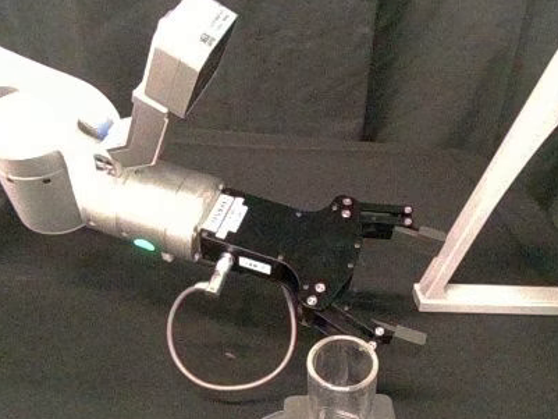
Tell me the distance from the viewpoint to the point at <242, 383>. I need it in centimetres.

39.0 centimetres

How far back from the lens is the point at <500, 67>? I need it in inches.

28.7 inches

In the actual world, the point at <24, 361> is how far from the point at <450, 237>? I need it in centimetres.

34.0 centimetres

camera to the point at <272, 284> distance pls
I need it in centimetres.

48.6 centimetres

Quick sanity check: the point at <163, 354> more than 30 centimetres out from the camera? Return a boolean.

True

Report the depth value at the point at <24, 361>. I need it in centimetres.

39.3 centimetres

